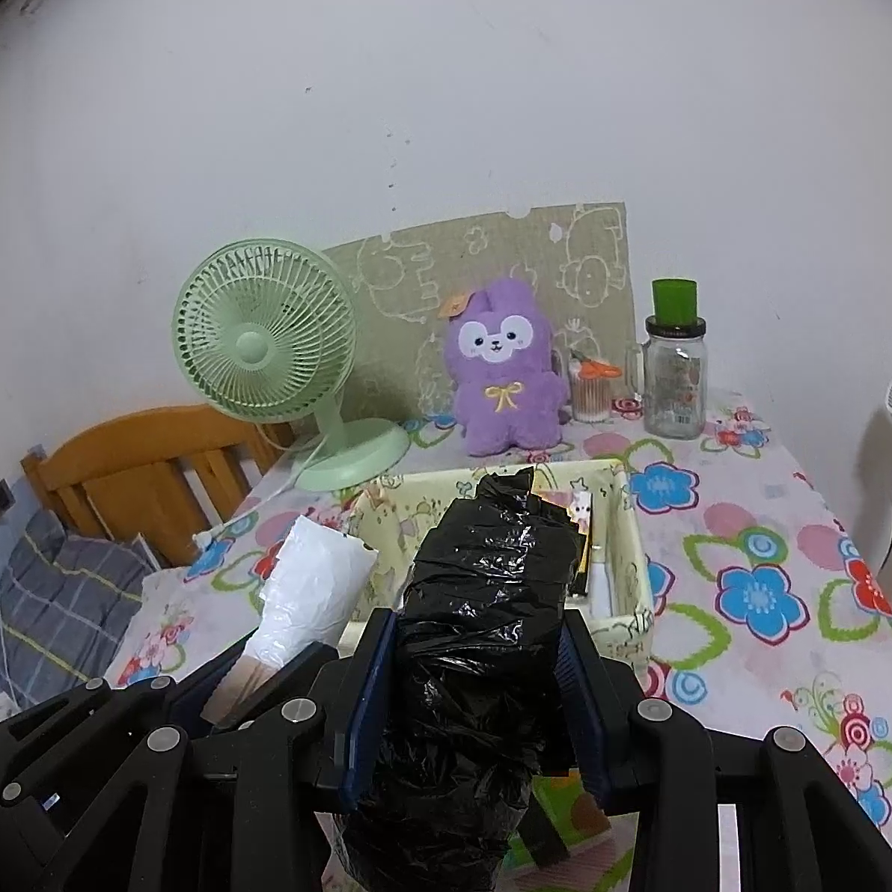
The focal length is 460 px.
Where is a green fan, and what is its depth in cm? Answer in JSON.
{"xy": [266, 346], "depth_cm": 41.8}
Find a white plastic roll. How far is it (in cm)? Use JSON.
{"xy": [311, 585], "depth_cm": 14.6}
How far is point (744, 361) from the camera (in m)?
0.578
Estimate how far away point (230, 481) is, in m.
0.780
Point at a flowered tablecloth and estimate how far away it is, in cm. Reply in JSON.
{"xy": [764, 593], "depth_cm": 31.1}
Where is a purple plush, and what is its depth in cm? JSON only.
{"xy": [506, 376], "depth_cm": 52.4}
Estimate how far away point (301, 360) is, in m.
0.440
